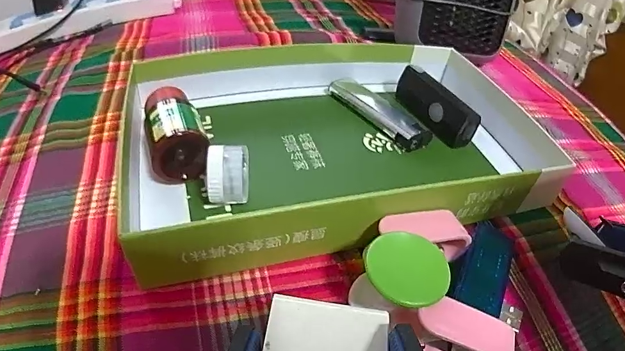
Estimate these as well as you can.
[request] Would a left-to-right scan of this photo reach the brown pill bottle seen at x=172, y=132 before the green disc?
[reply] yes
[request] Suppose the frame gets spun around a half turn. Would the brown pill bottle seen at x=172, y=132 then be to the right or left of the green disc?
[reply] right
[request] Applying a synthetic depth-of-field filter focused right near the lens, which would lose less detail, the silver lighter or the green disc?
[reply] the green disc
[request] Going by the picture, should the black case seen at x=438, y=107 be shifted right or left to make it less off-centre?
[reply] left
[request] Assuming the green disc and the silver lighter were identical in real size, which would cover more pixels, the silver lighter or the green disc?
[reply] the green disc
